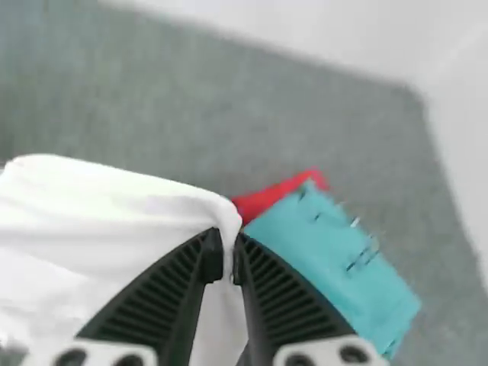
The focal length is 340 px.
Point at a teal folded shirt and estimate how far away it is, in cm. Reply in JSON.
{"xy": [335, 252], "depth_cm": 32.6}
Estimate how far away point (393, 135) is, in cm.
55.1
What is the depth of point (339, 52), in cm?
54.3
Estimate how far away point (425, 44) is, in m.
0.537
